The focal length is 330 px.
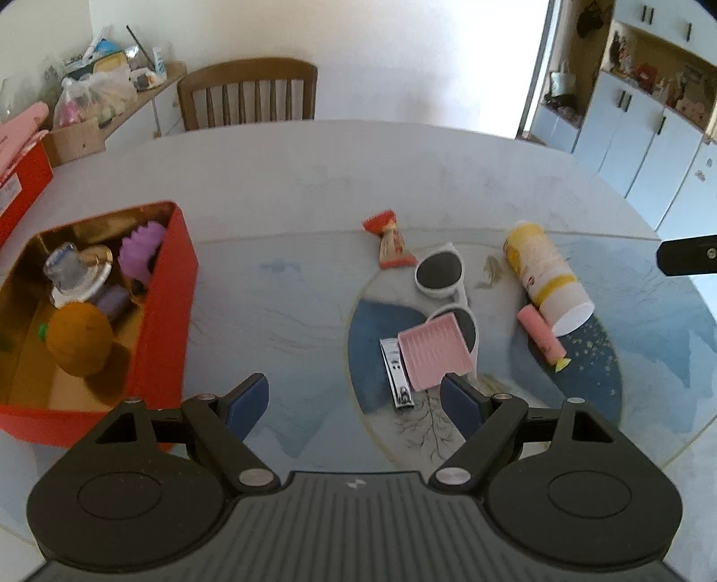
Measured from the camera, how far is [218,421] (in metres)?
0.08

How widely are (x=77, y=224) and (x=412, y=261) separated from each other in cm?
31.3

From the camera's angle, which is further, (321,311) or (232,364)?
(321,311)

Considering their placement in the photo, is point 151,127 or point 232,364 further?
point 151,127

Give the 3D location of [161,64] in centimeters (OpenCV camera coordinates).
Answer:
(-57.0, -69.4, 68.7)

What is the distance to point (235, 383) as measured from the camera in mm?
210

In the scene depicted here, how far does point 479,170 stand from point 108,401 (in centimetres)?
50.1

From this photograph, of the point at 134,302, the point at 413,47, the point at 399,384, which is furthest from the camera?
the point at 413,47

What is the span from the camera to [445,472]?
5.9cm

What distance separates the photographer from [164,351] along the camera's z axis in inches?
7.18

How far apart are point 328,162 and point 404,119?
0.90m

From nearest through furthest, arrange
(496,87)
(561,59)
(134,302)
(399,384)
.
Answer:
1. (399,384)
2. (134,302)
3. (496,87)
4. (561,59)

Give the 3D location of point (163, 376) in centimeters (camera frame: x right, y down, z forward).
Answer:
(-11.5, 4.7, 17.5)

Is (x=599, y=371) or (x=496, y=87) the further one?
(x=496, y=87)

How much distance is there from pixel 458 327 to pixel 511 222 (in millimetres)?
198

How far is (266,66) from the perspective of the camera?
83.7cm

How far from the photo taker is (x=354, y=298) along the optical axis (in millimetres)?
264

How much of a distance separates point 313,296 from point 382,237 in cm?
8.9

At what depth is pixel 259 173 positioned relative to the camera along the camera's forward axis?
15.07 inches

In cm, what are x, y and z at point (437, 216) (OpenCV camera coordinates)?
(8.8, -8.7, 34.4)

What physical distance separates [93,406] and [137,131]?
27.80 inches

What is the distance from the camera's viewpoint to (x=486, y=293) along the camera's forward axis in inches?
10.89

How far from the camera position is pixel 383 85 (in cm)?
100.7
